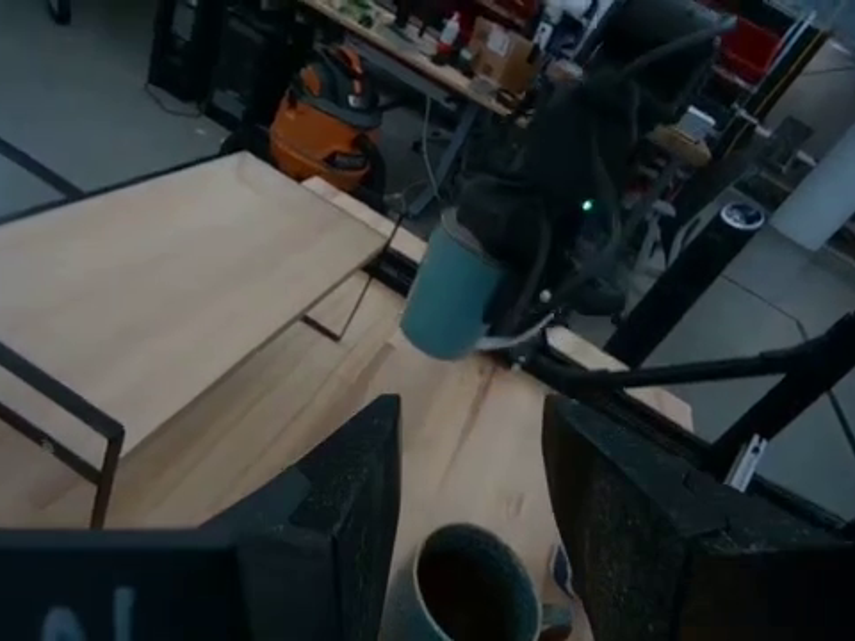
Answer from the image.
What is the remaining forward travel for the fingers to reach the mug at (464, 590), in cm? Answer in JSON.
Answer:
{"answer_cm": 25.9}
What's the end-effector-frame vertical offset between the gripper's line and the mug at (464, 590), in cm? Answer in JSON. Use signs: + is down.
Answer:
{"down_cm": 29.5}
